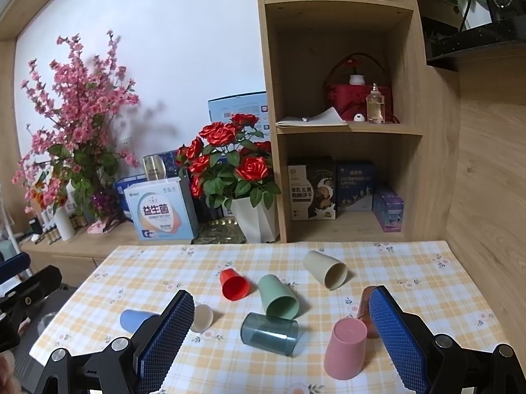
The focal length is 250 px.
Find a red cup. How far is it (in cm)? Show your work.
Position in the image: (236, 287)
Edges: (221, 286), (247, 281)
Size in the image = sqrt((247 - 221)^2 + (286 - 281)^2) = 26 px
Actual size ≈ 6.1 cm
Distance from the camera = focal length * actual size / size in the image = 250 * 6.1 / 26 = 58.7 cm
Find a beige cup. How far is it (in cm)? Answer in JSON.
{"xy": [328, 270], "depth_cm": 52.4}
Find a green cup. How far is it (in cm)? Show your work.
Position in the image: (284, 310)
Edges: (263, 307), (290, 289)
Size in the image = sqrt((290 - 263)^2 + (307 - 289)^2) = 32 px
Actual size ≈ 6.3 cm
Distance from the camera = focal length * actual size / size in the image = 250 * 6.3 / 32 = 49.2 cm
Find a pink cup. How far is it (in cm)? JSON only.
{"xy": [344, 358], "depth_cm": 32.3}
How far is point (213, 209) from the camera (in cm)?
98.8
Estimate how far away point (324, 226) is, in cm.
87.5
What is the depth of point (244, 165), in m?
0.60
